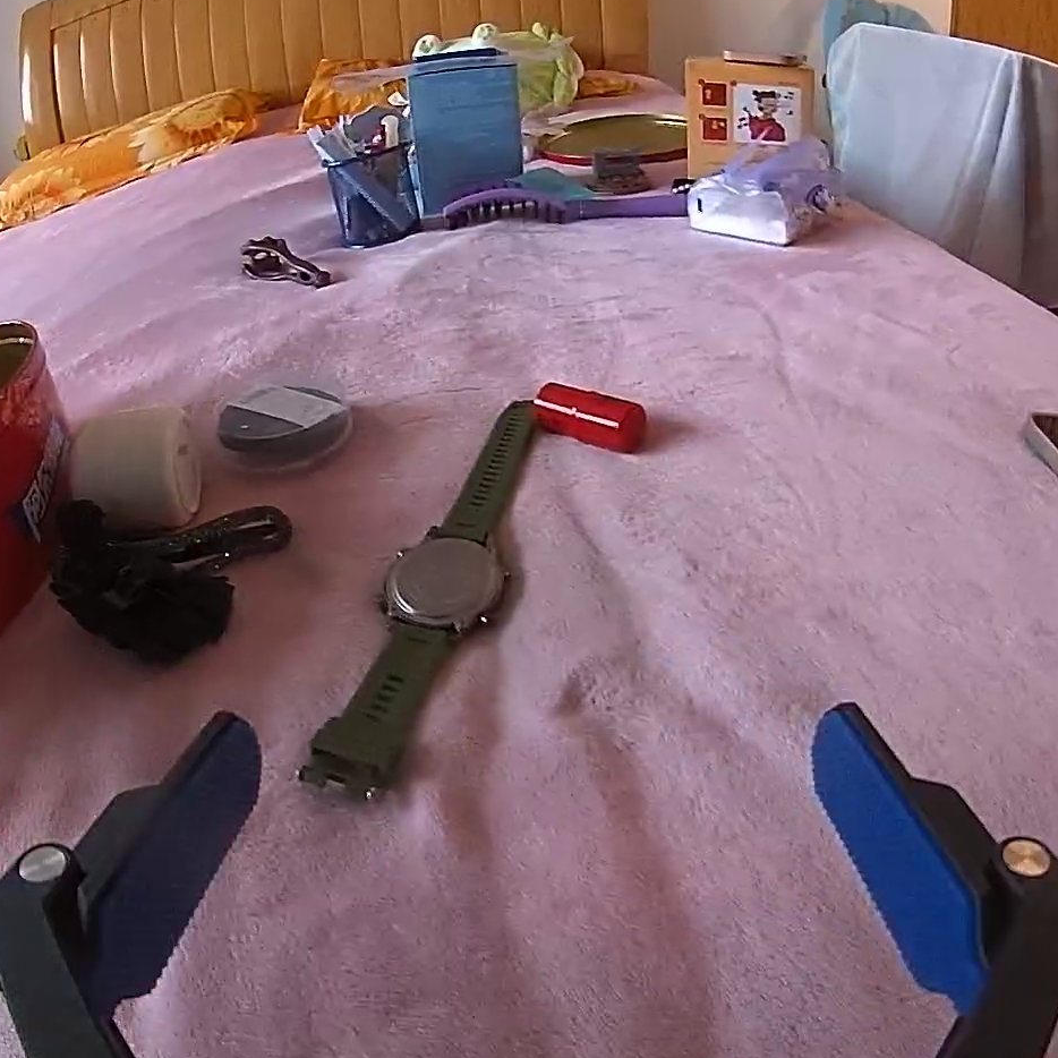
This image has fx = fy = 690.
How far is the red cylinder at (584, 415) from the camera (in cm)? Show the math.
True span ≈ 5.8 cm
Endpoints: (535, 403), (644, 431)
Span in pixels = sqrt((644 - 535)^2 + (431 - 403)^2) = 113 px
Depth = focal length * true span / span in pixels = 690 * 5.8 / 113 = 35.4 cm
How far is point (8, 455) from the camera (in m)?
0.242
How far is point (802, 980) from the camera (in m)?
0.135
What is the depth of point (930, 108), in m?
0.857
